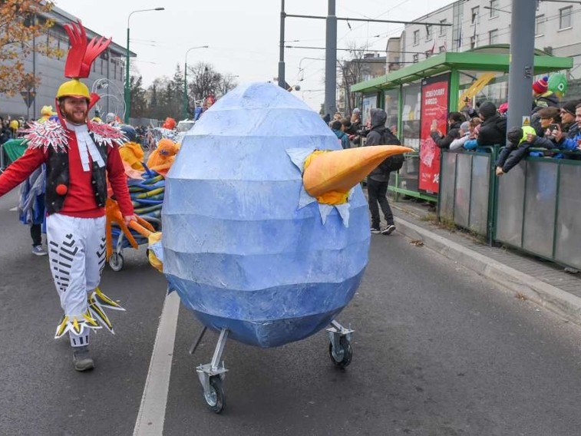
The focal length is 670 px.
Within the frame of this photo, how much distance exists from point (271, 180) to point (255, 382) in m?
1.49

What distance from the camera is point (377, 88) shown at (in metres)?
15.1

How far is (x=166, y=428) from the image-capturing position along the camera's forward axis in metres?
3.56

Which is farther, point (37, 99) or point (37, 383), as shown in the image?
point (37, 99)

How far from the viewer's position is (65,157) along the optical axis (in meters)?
4.48

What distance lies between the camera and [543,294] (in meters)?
6.16

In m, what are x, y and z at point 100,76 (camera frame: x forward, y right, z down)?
(67.00, -19.11, -14.28)

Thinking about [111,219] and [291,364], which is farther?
[111,219]

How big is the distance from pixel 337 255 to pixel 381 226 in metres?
7.56

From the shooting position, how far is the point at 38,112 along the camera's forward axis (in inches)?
1918

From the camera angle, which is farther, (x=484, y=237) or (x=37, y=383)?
(x=484, y=237)

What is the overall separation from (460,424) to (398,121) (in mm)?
10843

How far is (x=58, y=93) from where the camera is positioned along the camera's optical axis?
14.4 feet

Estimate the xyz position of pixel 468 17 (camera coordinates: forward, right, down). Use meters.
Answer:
(53.24, 14.18, -15.99)

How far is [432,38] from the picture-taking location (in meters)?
59.3

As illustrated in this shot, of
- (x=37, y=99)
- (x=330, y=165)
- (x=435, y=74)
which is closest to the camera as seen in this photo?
(x=330, y=165)

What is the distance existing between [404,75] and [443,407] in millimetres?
9708

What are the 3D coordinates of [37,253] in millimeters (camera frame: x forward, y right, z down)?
(8461, -3218, 455)

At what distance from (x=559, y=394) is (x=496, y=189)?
4.65 meters

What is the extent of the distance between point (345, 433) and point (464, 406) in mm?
817

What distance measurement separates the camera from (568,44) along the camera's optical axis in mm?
41892

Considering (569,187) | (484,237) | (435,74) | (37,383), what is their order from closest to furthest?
(37,383), (569,187), (484,237), (435,74)

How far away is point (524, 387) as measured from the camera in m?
4.21
